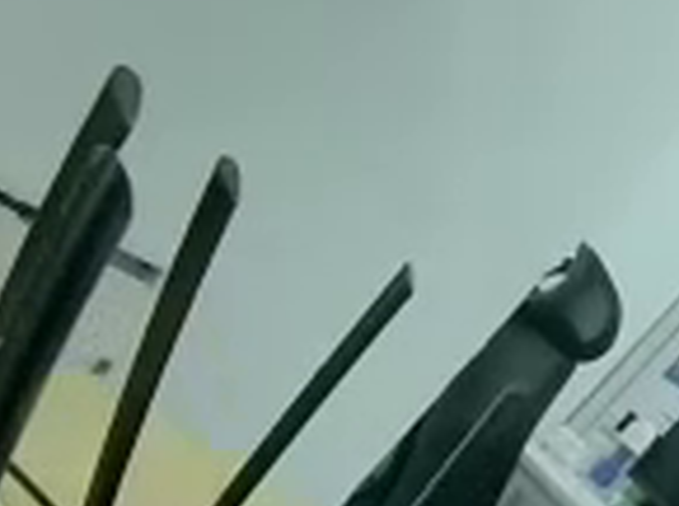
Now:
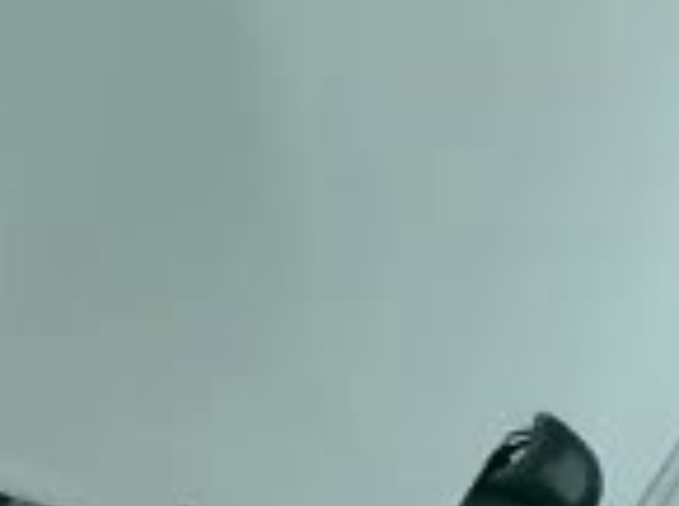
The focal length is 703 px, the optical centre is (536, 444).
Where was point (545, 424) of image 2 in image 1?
[584, 256]
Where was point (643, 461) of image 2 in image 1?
[648, 309]
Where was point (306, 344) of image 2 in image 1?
[418, 127]
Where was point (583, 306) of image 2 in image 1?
[658, 145]
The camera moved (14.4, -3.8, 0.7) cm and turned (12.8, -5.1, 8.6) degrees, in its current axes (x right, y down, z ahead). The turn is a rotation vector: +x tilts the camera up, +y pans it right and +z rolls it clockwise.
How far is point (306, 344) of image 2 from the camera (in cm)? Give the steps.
Match in image 1: (418, 127)
Lens distortion: too large to triangulate
Depth by eye ≈ 68.5 cm
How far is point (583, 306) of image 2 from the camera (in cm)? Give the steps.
Match in image 1: (658, 145)
Lens distortion: too large to triangulate
Depth by eye ≈ 100.2 cm
